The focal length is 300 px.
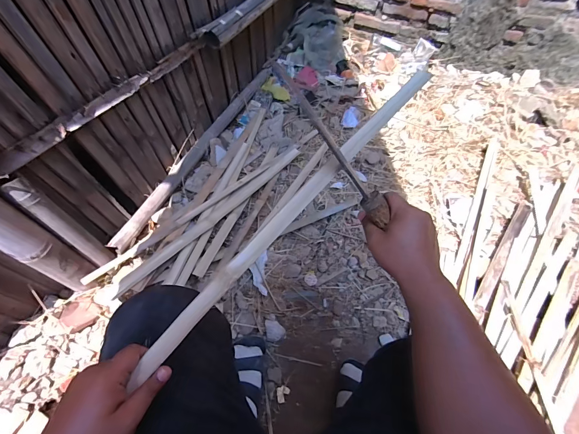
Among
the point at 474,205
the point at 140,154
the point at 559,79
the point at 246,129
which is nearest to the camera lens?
the point at 140,154

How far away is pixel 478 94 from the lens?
1249mm

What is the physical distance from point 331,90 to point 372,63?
29.1 cm

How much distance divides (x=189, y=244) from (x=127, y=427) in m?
0.555

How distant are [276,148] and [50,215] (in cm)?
69.4

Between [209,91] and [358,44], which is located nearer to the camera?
[209,91]

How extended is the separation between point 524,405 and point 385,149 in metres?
0.911

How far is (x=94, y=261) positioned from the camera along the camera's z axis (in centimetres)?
77.2

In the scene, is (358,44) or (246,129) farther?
(358,44)

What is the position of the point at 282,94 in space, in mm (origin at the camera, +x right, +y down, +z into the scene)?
(-30, -503, 1246)

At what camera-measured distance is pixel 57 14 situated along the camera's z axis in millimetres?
580

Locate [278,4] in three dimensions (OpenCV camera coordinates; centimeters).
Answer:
(-4.5, -89.9, 128.0)

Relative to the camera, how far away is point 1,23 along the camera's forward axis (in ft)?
1.676

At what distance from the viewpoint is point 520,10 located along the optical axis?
1.183 metres

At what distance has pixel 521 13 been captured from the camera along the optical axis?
3.898ft

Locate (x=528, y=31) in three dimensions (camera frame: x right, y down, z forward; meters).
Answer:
(0.973, -0.754, 1.231)

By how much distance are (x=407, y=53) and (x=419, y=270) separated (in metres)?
1.370

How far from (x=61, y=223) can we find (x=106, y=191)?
138 mm

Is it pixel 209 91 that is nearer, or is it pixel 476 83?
pixel 209 91

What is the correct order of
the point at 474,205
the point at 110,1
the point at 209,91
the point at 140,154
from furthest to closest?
the point at 209,91, the point at 474,205, the point at 140,154, the point at 110,1

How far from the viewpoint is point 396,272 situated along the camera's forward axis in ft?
1.234

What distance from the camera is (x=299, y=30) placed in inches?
52.93

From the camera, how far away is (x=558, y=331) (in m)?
0.774
